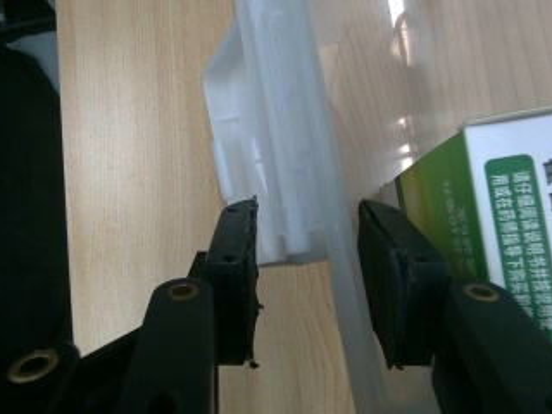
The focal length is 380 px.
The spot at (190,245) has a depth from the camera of 6.9 inches.
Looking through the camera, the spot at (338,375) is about 6.4 inches away.
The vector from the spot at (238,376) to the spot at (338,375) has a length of 1.8 inches.
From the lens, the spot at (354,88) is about 6.8 inches away.
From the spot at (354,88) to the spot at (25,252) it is 8.8 inches.
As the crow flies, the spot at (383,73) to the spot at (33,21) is 12.5 inches.
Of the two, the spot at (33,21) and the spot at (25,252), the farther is the spot at (33,21).
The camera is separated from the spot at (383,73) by 6.8 inches.
